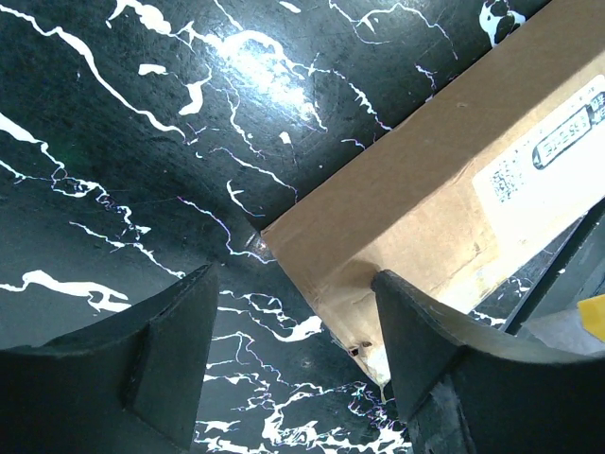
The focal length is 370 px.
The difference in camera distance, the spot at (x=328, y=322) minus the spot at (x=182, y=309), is 0.048m.
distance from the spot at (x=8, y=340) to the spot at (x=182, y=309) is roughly 0.133m
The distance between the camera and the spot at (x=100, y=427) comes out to 0.065m.
